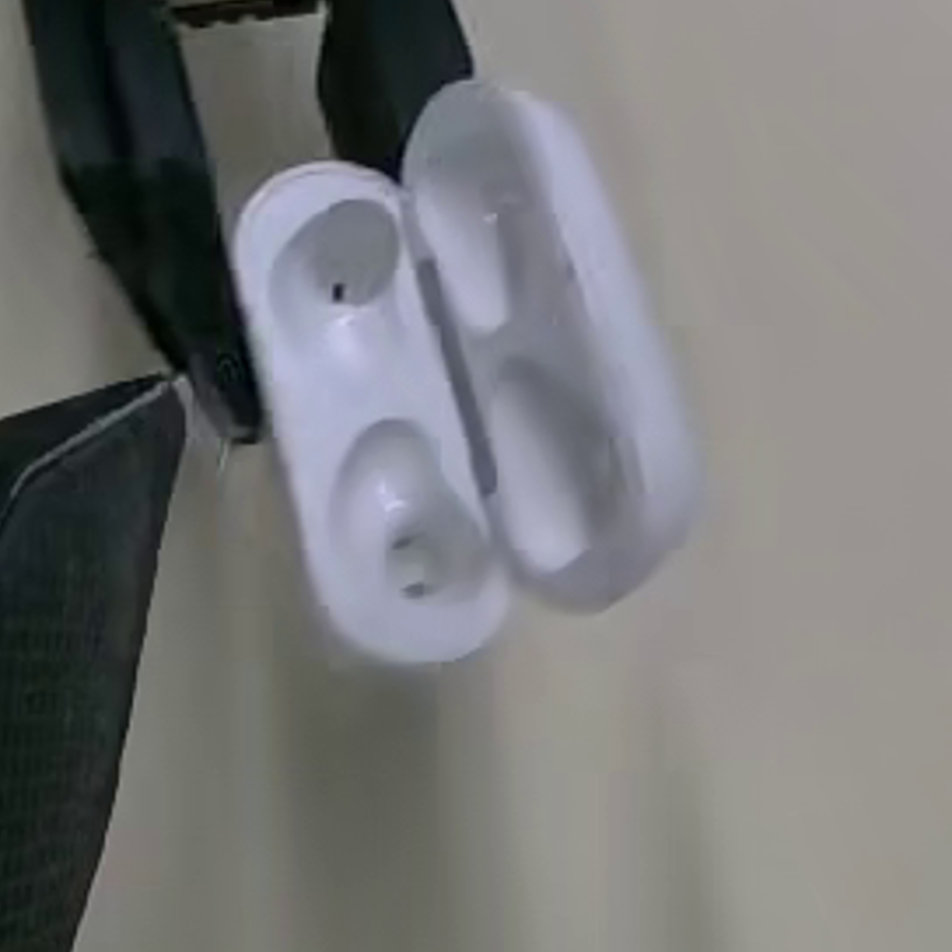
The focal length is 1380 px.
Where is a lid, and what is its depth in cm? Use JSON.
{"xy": [533, 197], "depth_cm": 13.6}
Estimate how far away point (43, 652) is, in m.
0.074
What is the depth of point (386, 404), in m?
0.138
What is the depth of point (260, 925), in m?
0.211
